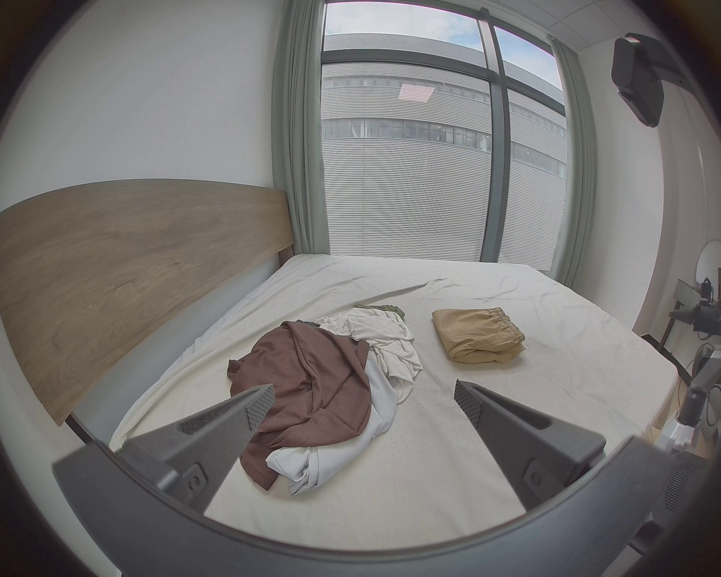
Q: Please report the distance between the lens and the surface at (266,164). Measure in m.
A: 1.032 m.
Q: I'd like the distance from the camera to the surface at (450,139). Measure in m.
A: 1.180 m.
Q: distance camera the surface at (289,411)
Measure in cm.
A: 28.2 cm.
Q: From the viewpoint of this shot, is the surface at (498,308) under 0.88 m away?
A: Yes.
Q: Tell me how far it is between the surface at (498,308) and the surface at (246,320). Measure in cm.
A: 82.8 cm.
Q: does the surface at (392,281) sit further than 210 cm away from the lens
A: No.
